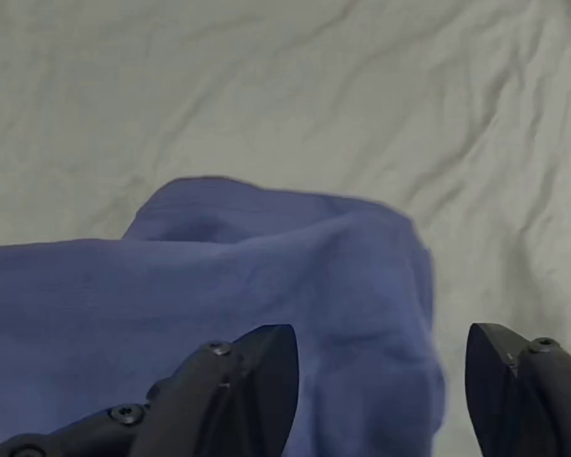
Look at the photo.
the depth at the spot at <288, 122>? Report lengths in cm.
24.0
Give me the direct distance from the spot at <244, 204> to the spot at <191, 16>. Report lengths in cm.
16.6
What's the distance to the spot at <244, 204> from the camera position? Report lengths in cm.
20.6
